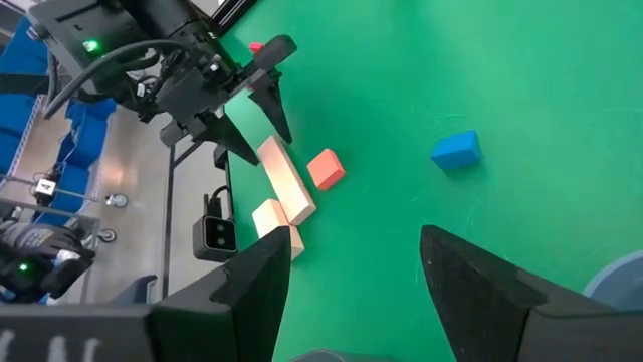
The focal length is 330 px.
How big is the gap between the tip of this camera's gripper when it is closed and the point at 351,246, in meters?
0.20

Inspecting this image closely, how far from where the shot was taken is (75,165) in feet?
8.84

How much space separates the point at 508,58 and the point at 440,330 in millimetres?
217

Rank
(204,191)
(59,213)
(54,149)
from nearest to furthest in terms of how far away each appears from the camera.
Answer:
(204,191) < (59,213) < (54,149)

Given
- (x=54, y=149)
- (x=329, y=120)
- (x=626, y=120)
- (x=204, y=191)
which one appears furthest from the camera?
(x=54, y=149)

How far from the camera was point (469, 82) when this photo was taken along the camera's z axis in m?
0.28

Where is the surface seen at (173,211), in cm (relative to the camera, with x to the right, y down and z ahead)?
(-103.0, 19.6, 222.4)

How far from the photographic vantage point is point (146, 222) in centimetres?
242.5

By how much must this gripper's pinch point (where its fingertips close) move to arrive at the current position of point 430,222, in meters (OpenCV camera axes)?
(0.075, 0.013, 0.151)

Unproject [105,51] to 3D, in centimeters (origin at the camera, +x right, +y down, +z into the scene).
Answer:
(-18.7, -11.2, 27.7)

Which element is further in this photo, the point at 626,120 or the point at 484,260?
the point at 626,120

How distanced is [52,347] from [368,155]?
297 millimetres

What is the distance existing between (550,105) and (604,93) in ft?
0.10

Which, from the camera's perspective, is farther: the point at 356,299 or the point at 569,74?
the point at 356,299

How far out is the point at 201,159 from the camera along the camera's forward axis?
219.9 cm

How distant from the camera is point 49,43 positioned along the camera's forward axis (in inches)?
10.45

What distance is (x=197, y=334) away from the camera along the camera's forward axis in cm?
4.6

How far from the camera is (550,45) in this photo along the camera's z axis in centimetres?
24.3

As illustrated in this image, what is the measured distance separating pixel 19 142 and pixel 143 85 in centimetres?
235.8

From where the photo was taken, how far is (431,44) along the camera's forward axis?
0.31 metres

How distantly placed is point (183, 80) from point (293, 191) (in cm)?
14.8

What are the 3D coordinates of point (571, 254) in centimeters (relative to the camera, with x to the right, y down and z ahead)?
(15.2, 4.4, 19.8)

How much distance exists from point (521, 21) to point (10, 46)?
372.2 centimetres

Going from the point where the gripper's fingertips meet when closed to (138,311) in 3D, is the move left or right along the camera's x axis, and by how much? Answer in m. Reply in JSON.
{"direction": "left", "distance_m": 0.031}

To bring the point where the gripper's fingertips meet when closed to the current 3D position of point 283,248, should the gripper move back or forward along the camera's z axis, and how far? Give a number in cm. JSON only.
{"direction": "back", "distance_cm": 1.9}

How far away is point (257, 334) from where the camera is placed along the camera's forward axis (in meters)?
0.07
